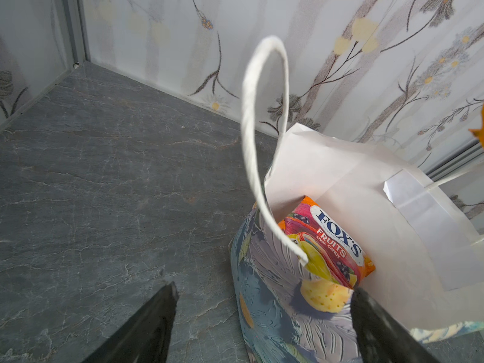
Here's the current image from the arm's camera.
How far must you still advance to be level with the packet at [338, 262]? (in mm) Around 114 millimeters to go.
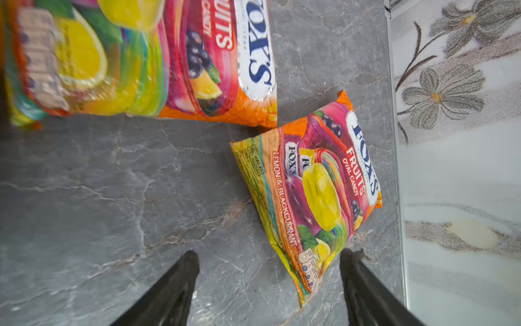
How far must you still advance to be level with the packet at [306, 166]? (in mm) Around 73 millimeters to go.
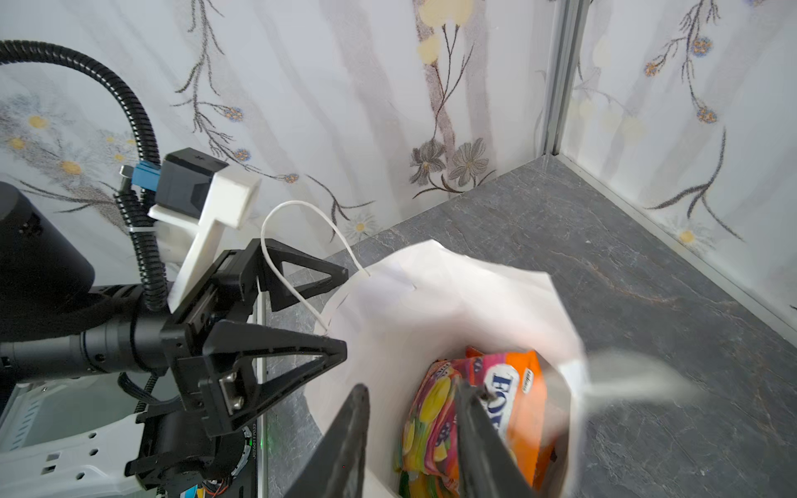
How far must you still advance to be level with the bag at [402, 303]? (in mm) Around 193 millimeters to go.
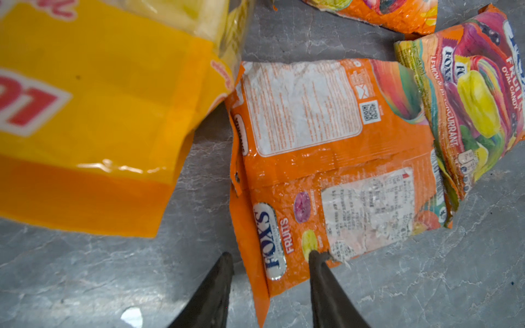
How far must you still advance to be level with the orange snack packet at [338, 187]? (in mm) Around 29 millimeters to go.
